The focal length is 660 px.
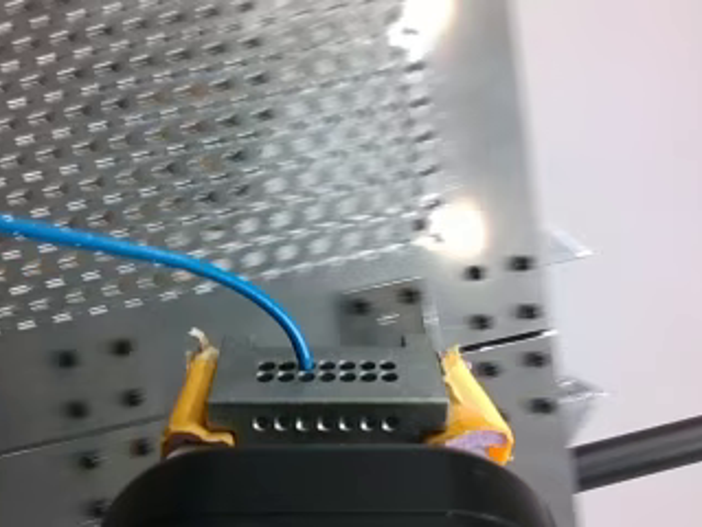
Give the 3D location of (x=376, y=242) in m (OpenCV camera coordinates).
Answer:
(0.015, -0.012, 0.392)

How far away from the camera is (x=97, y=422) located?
374 millimetres

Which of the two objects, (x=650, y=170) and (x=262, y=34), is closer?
(x=262, y=34)

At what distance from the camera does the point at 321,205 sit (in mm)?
385

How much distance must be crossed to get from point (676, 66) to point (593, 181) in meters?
0.089

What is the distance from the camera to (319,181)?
384mm

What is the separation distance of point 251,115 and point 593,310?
25.9cm

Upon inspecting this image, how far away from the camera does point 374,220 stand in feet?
1.282

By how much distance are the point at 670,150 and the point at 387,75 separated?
7.79 inches

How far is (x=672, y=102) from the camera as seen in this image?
44.0 cm

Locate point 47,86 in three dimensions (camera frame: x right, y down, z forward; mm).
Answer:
(-167, -97, 358)

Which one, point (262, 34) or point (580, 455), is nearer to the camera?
point (262, 34)

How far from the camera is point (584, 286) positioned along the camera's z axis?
44.7cm

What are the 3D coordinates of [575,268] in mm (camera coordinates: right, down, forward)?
(148, 4, 445)

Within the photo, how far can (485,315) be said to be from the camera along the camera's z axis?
0.405 metres

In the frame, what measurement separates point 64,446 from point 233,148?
197 millimetres

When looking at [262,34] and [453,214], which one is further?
[453,214]

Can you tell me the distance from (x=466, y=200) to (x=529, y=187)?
1.56 inches

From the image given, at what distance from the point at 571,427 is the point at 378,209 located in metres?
0.189

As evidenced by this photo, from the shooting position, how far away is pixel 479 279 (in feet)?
1.321

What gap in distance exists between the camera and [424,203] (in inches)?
15.53
